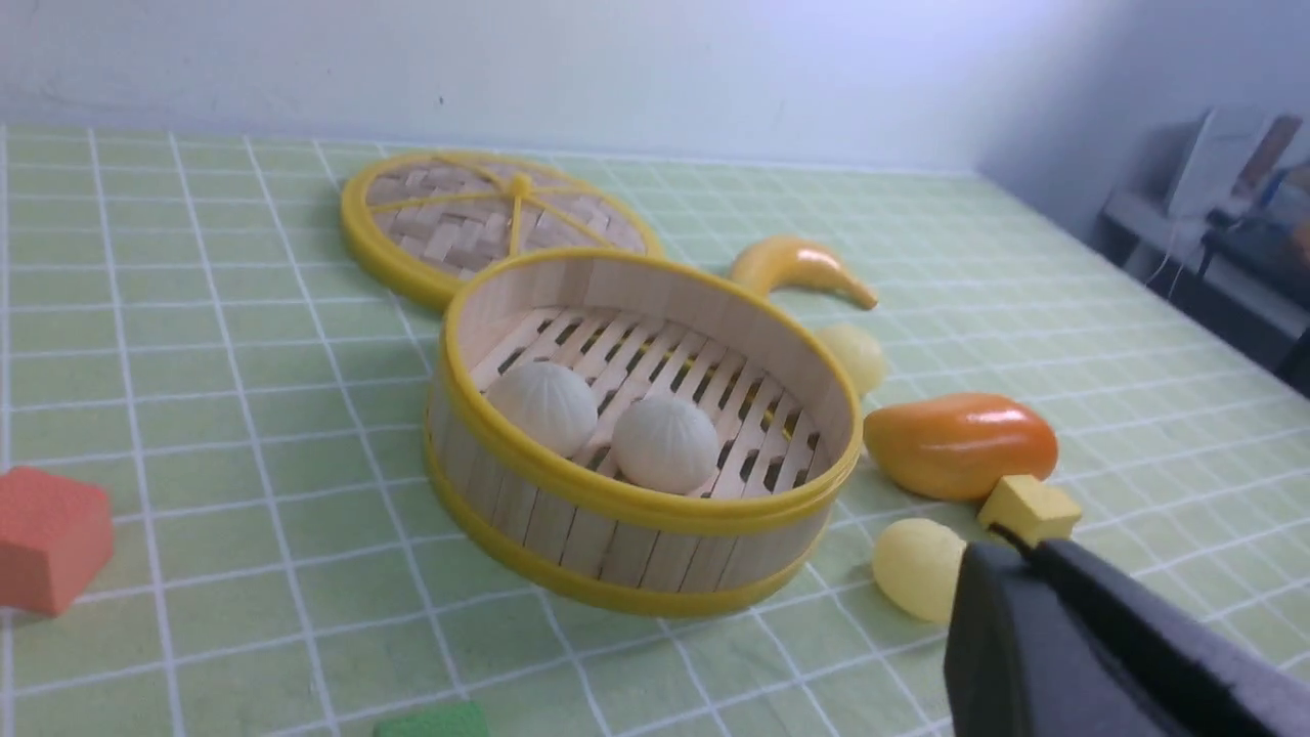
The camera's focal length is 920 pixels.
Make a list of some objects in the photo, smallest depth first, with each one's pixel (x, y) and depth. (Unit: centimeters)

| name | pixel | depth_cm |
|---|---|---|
| red block | [56, 533] | 31.8 |
| yellow block | [1035, 511] | 50.2 |
| bamboo steamer basket | [785, 416] | 51.3 |
| orange toy vegetable | [958, 446] | 51.6 |
| yellow round toy | [423, 224] | 59.2 |
| yellow banana | [769, 264] | 66.5 |

